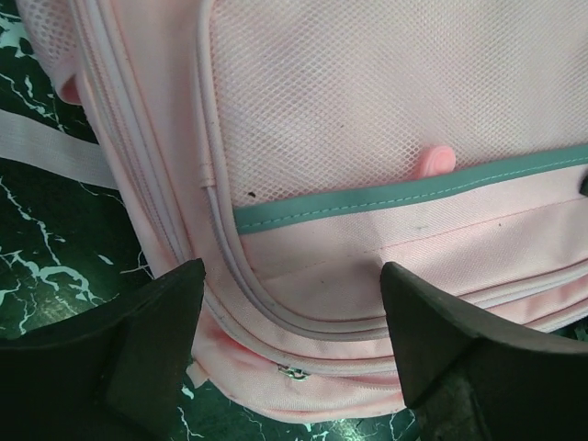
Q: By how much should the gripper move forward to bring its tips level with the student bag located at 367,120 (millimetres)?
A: 36 millimetres
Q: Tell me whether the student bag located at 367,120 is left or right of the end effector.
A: Right
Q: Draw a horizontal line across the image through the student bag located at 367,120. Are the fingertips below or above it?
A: Below
